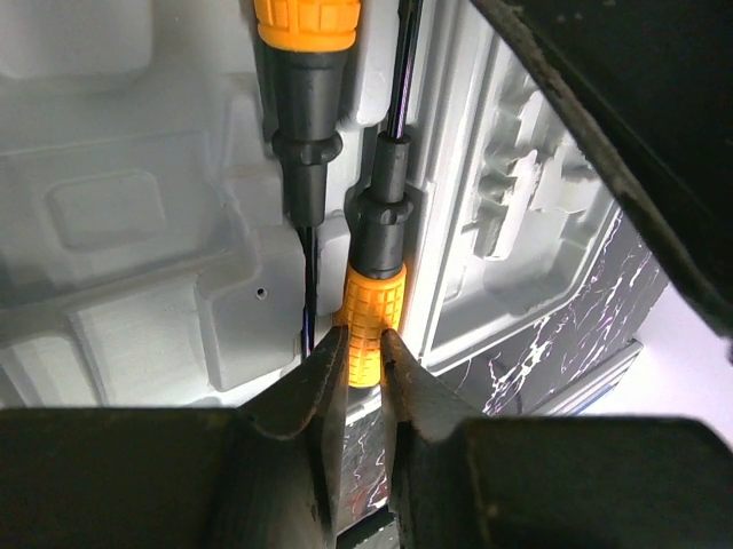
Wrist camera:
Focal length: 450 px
Operator: how far do I still have to push forward to be even with the small screwdriver at (x=378, y=271)
Robot: 0.6 cm
Operator: I'd like the distance from the camera to the handle at (x=370, y=311).
Robot: 14.0 cm
Operator: Estimate the left/right move needed to align the gripper with the small screwdriver at (x=378, y=271).
Robot: right: 0.5 cm
